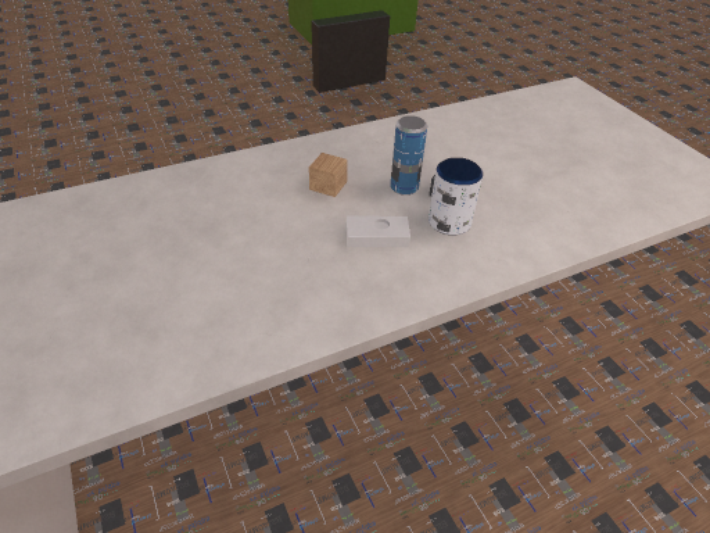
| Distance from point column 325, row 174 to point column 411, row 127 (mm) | 168 |
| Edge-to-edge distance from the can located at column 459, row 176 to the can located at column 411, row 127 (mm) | 57 |
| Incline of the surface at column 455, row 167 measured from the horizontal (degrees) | 0 |
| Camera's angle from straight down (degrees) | 46 |
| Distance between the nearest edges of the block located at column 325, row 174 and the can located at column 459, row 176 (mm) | 169 |
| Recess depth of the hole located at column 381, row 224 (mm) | 7 |
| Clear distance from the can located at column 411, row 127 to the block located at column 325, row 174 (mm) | 80 |
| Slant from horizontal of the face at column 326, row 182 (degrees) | 90 |
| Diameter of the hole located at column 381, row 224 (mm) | 27 |
